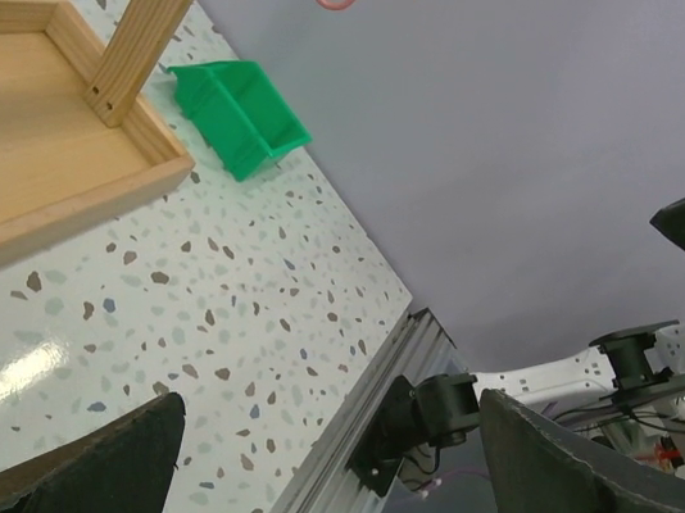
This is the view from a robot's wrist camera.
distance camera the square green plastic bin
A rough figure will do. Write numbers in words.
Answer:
Sixty-six centimetres
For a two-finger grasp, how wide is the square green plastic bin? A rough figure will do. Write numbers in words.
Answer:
Fifteen centimetres
